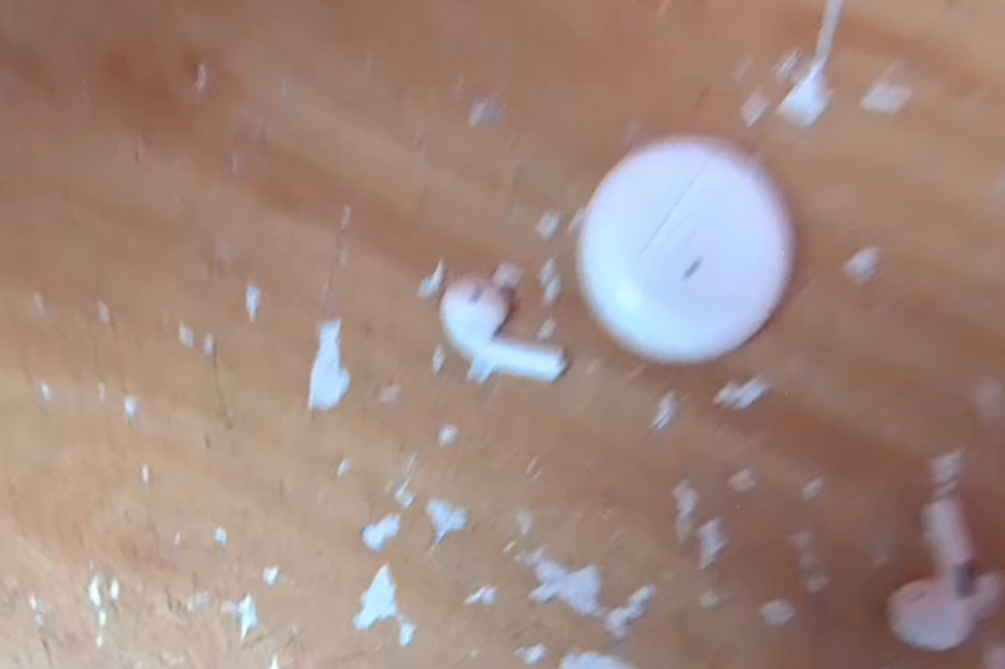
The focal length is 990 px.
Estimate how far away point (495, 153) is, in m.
0.25
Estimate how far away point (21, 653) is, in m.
0.23
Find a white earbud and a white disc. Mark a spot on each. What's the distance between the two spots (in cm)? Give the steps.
White earbud: pixel (476, 306), depth ~ 23.9 cm
White disc: pixel (682, 233), depth ~ 22.9 cm
Difference in the image plane ~ 5.0 cm
Depth difference = 23.9 - 22.9 = 1.0 cm
Distance = sqrt(difference in the image plane**2 + depth difference**2) = sqrt(5.0**2 + 1.0**2) = 5.1 cm
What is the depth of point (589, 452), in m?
0.24
